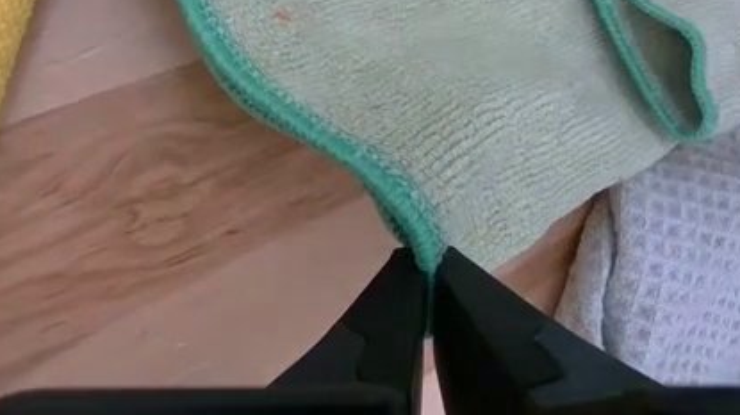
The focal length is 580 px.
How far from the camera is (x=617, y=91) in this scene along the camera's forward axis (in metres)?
0.177

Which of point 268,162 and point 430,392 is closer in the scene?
point 268,162

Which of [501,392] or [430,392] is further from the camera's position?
[430,392]

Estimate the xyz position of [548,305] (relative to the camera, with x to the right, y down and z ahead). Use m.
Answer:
(0.058, 0.031, 0.189)

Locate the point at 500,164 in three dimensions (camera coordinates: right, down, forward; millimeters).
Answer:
(33, -11, 145)

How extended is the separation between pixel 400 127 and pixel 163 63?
55 mm

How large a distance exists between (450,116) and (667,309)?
107 mm

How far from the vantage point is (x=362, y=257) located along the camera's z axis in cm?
15.4

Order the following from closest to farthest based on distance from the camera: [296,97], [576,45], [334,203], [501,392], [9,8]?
[501,392], [9,8], [296,97], [334,203], [576,45]

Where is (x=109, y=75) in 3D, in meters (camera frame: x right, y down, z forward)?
(-0.055, -0.028, 0.119)

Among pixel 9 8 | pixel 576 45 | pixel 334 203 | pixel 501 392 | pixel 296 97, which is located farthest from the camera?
pixel 576 45

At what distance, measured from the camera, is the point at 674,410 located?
35 millimetres

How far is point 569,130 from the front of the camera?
161mm

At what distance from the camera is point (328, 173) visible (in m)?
0.146

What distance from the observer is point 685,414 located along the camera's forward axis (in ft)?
0.116

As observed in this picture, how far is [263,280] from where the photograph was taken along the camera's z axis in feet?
0.461

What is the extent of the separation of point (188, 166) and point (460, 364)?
0.078 metres

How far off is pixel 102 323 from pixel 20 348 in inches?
0.61

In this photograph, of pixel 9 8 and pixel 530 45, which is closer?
pixel 9 8

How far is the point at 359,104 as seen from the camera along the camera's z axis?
0.131m

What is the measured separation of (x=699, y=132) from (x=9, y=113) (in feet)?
0.634

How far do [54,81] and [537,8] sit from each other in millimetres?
130

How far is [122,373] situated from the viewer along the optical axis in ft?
0.418
